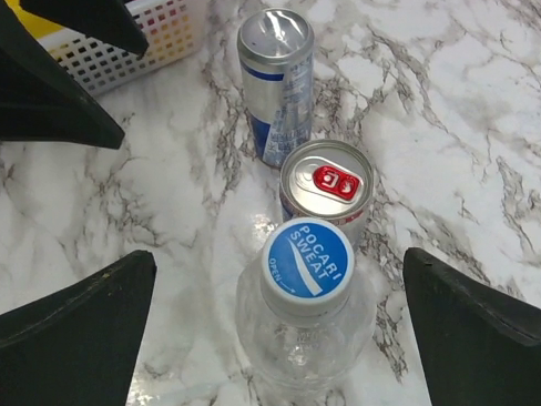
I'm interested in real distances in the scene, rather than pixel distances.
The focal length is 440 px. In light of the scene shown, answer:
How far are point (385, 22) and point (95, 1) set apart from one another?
319mm

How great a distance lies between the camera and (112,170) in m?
0.407

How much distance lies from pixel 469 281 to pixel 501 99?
377mm

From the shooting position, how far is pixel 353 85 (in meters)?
0.436

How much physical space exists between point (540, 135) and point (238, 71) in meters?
0.303

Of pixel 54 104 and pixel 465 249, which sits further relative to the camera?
pixel 465 249

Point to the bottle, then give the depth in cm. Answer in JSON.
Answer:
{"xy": [303, 347], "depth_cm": 16.6}

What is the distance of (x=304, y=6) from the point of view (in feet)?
1.618

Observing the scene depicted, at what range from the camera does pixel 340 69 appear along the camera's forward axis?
447 mm

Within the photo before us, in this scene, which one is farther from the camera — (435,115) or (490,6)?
(490,6)

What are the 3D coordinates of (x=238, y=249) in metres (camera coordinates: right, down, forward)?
(-0.026, 0.038, 0.363)

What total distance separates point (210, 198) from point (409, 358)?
209 millimetres

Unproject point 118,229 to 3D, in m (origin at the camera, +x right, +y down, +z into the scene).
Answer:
(-0.130, 0.022, 0.379)

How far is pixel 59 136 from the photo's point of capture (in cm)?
23.3

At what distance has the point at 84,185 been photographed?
40.2 centimetres

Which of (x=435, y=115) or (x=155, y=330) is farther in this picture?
(x=435, y=115)

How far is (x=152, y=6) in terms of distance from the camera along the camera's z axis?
0.354m

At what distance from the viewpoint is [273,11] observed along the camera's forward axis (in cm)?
29.0
